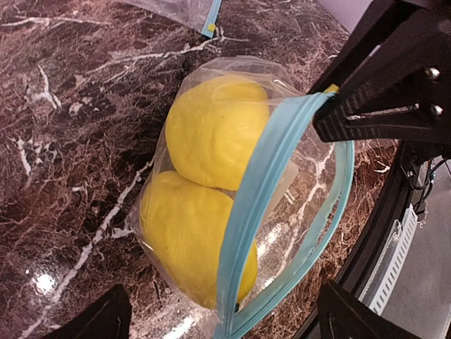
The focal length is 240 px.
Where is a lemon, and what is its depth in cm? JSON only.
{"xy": [216, 120], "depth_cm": 12.8}
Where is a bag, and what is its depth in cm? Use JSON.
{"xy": [262, 147], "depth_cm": 8.5}
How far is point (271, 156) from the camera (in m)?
0.079
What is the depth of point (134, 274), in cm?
18.5
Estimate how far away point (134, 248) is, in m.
0.191
